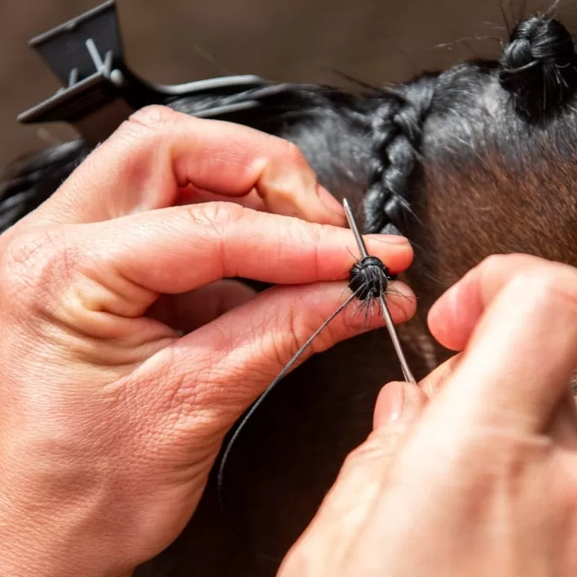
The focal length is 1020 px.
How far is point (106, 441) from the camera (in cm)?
27.5
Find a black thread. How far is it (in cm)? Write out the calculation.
Position in the image: (363, 292)
Edge pixels: (219, 505), (376, 258)
Span in pixels = sqrt((376 - 219)^2 + (505 - 258)^2) = 293 px
Physical span ≈ 7.5 cm
Depth = focal length * physical span / span in pixels = 1020 * 7.5 / 293 = 26.1 cm
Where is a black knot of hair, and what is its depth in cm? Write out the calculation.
Position in the image: (540, 66)
Edge pixels: (537, 119), (542, 17)
Span in pixels = sqrt((542 - 537)^2 + (119 - 17)^2) = 102 px
Physical span ≈ 2.7 cm
Depth = focal length * physical span / span in pixels = 1020 * 2.7 / 102 = 27.0 cm
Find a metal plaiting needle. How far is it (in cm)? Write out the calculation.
Position in the image: (381, 298)
Edge pixels: (343, 198), (411, 382)
Span in pixels = sqrt((411 - 343)^2 + (382 - 198)^2) = 196 px
Physical span ≈ 5.0 cm
Depth = focal length * physical span / span in pixels = 1020 * 5.0 / 196 = 26.0 cm
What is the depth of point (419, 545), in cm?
20.9
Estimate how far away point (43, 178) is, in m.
0.33
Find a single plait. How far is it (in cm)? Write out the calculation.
Position in the image: (396, 154)
Edge pixels: (378, 232), (412, 82)
Span in pixels = sqrt((412 - 378)^2 + (232 - 82)^2) = 154 px
Physical span ≈ 4.2 cm
Depth = focal length * physical span / span in pixels = 1020 * 4.2 / 154 = 27.8 cm
